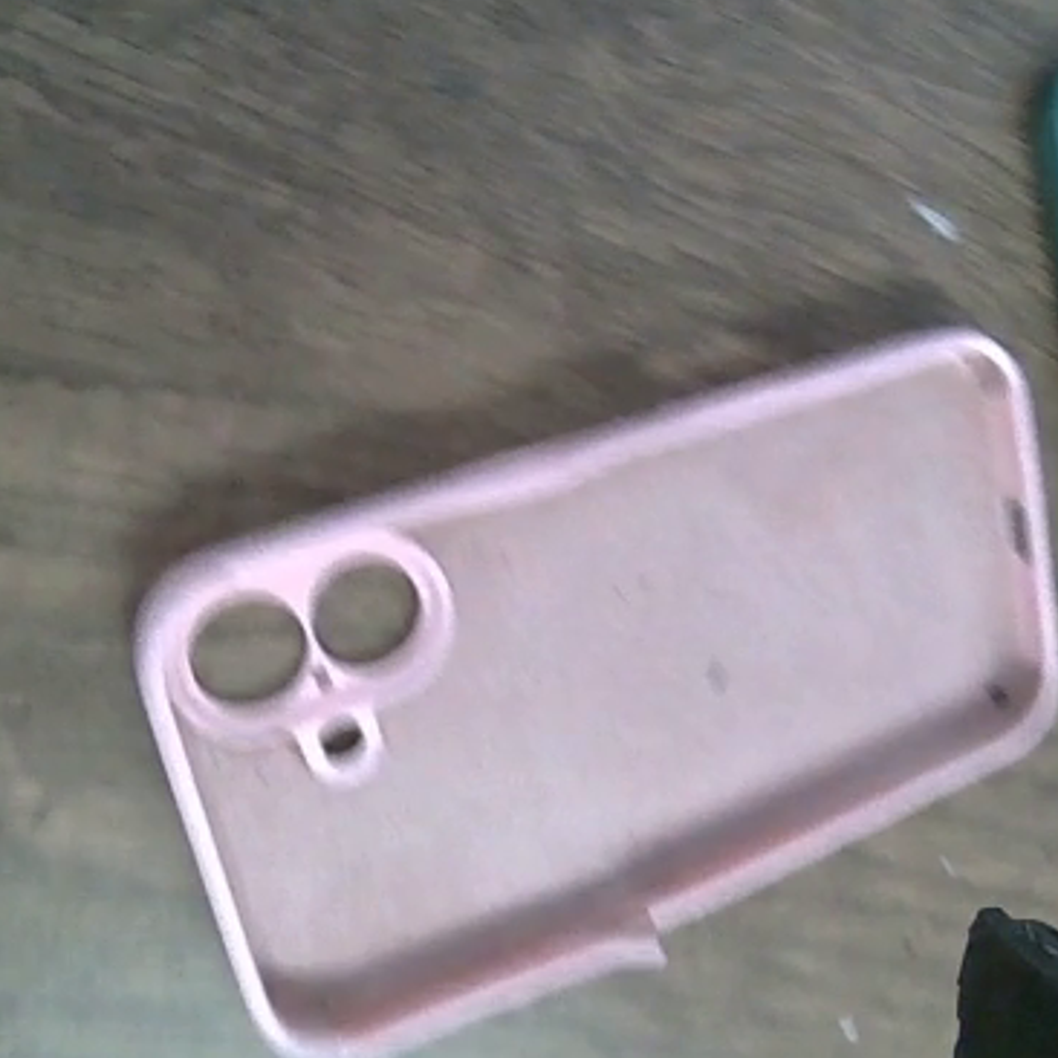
Can you confirm whether the pink case seen at 741,622 is narrower than 10 cm? Write 1 for yes and 0 for no.
Answer:
1
In which horizontal direction must the pink case seen at 741,622 be translated to be centred in the frame?
Answer:
left
